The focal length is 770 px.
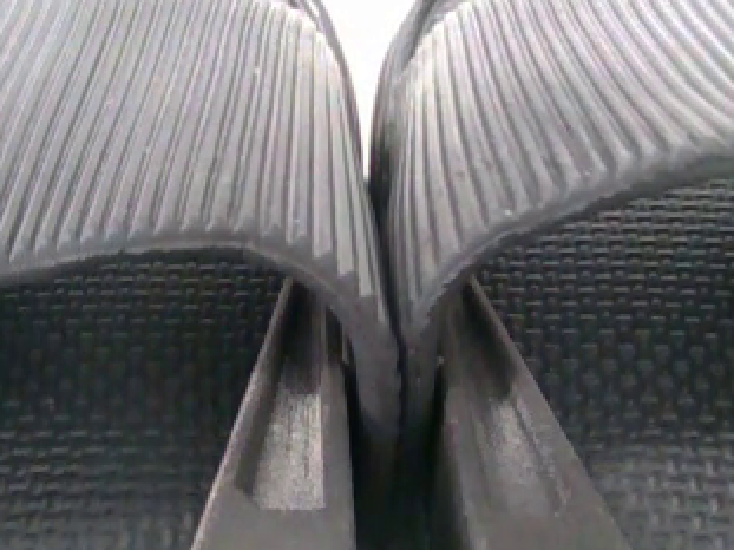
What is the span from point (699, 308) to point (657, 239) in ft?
0.041

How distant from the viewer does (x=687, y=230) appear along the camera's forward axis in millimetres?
124

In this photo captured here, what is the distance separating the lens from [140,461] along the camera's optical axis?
0.103 metres

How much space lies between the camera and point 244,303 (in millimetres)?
115

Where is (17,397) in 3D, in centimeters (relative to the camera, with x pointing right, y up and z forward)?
(-5.0, -1.7, 10.6)

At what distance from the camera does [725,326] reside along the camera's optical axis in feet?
0.386

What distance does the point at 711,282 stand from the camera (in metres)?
0.121

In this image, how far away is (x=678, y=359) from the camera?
115 millimetres

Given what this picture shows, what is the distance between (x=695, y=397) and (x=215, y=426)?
68 millimetres

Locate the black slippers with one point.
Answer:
(46,199)

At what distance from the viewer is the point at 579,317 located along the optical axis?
0.118 meters

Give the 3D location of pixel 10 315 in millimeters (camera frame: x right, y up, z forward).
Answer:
(-53, -6, 112)

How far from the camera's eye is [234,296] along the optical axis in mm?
116

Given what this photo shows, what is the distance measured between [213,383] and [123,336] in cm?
1.5

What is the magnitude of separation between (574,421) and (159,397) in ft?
0.193
